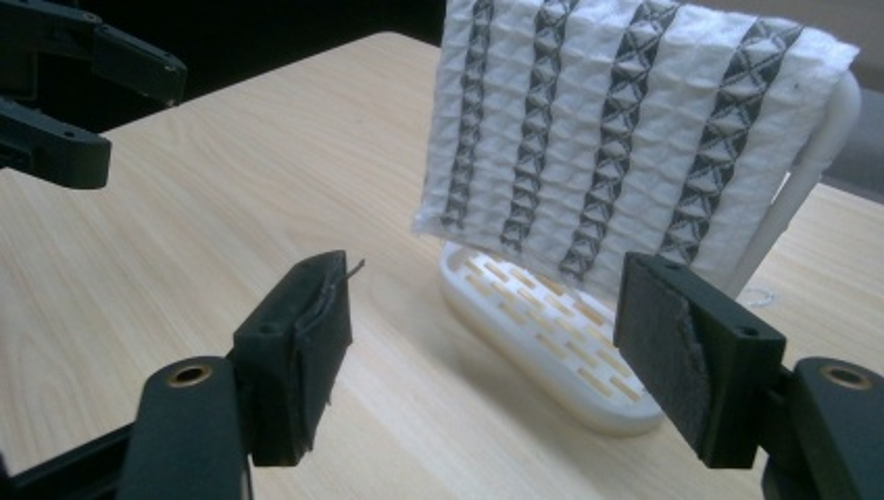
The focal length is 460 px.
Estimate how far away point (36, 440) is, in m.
0.247
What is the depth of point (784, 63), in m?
0.122
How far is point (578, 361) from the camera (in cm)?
26.1
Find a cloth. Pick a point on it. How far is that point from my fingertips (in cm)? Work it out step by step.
Where the fingertips would meet: pixel (477, 276), depth: about 11.2 cm
Cloth: pixel (628, 109), depth: about 15.7 cm
Ahead = object depth - fingertip depth = 15.7 - 11.2 = 4.5 cm
Right of the fingertips: about 5.6 cm
Down from the fingertips: about -5.5 cm
Distance = sqrt(ahead^2 + right^2 + down^2) = sqrt(4.5^2 + 5.6^2 + (-5.5)^2) = 9.0 cm
